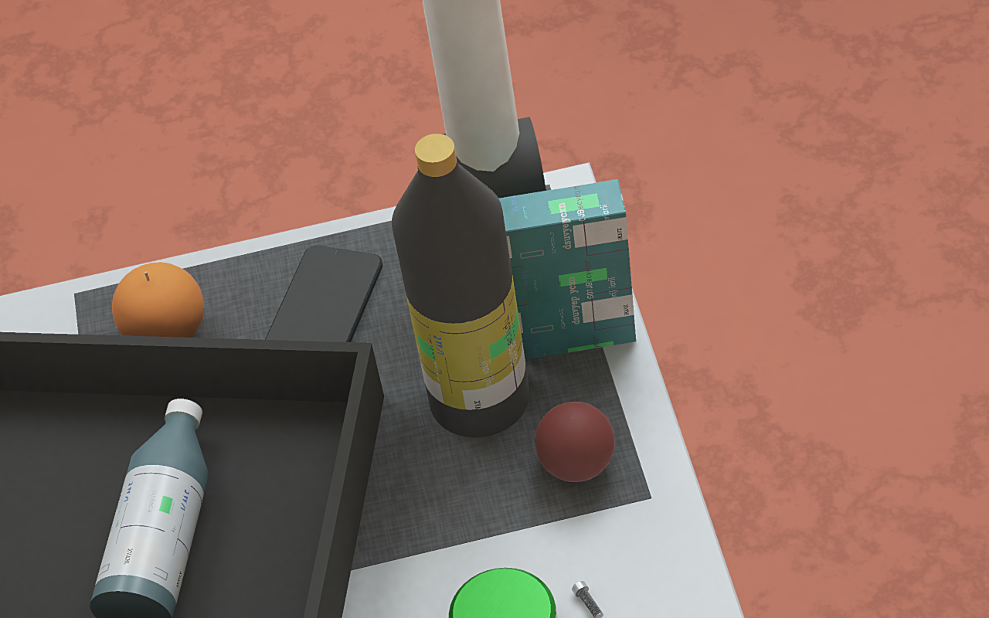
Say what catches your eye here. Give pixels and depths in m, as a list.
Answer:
- box (570, 268): 1.727 m

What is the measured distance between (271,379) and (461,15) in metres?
0.37

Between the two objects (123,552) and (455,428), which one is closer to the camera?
(123,552)

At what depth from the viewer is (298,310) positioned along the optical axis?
186.5cm

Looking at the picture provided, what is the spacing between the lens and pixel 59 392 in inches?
72.42

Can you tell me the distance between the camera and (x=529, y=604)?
5.290 feet

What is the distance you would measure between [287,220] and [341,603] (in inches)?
52.15

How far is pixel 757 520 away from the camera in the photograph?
2.52m

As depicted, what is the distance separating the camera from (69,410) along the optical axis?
1.83 metres

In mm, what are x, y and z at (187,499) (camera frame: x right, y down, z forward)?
(-252, 156, 1688)

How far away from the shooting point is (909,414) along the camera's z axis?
2597mm

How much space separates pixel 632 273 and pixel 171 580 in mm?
1262

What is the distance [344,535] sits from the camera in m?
1.67

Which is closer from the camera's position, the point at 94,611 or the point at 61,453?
the point at 94,611

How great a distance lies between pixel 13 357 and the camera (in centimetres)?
180.7

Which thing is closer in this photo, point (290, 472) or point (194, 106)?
point (290, 472)

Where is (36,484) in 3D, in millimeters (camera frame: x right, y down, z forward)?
(-395, 152, 1777)

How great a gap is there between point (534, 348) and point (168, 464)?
335 mm
